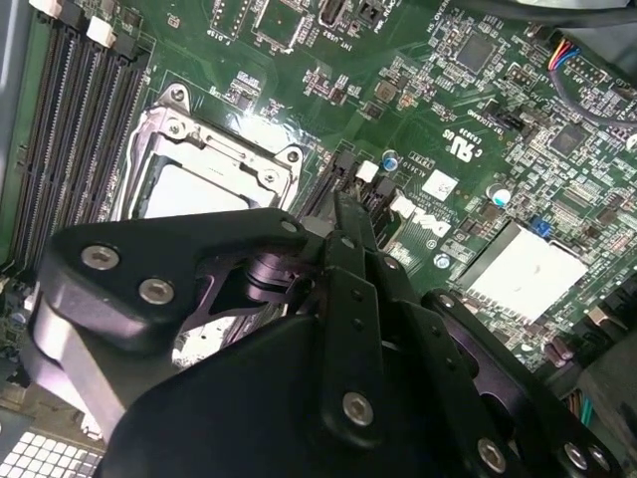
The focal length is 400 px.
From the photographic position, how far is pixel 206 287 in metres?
0.100

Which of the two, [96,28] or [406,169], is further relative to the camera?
[406,169]

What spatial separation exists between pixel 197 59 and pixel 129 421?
0.489 ft

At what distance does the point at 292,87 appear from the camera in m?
0.167

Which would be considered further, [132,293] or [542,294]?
[542,294]

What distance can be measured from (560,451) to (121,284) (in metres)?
0.094

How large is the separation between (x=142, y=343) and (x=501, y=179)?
0.169m

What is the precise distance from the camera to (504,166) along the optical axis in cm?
18.0

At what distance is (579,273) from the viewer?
0.638 feet

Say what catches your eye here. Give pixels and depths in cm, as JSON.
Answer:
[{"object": "socket", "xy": [199, 189], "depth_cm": 18.3}]

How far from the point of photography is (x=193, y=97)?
170 mm

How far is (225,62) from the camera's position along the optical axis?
0.534 ft

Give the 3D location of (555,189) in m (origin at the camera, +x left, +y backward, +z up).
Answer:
(-0.113, -0.185, 0.022)

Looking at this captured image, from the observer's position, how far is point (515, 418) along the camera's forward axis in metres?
0.097

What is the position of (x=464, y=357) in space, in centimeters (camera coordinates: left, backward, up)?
(-4.2, -11.2, -3.5)

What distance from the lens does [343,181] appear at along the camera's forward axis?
0.182 metres

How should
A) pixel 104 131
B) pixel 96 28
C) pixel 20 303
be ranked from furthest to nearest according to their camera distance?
pixel 20 303, pixel 104 131, pixel 96 28

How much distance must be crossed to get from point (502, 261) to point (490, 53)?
0.095 meters
